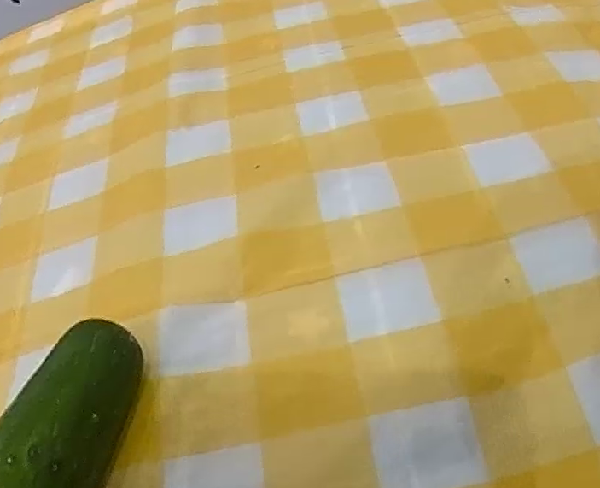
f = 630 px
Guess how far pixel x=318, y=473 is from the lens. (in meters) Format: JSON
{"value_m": 0.173}
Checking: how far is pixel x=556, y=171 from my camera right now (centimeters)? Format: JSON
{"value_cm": 23.8}
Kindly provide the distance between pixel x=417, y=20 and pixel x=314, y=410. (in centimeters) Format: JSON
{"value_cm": 24.1}
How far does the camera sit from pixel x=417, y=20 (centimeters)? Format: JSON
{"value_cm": 34.1}
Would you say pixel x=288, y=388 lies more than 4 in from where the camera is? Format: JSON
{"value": true}
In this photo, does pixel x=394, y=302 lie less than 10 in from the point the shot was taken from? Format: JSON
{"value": true}
